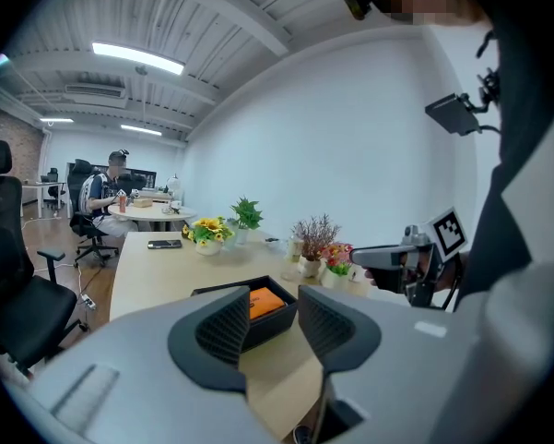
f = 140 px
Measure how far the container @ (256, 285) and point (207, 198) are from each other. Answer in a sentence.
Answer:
From the container @ (256, 285) to point (207, 198) it is 240 centimeters.
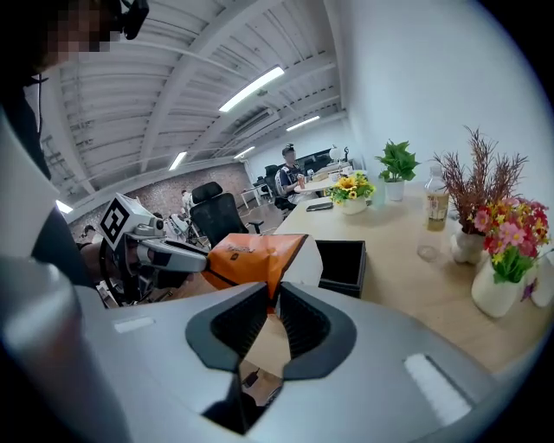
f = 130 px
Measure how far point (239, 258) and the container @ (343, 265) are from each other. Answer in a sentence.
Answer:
From point (239, 258) to the container @ (343, 265) it is 28 centimeters.
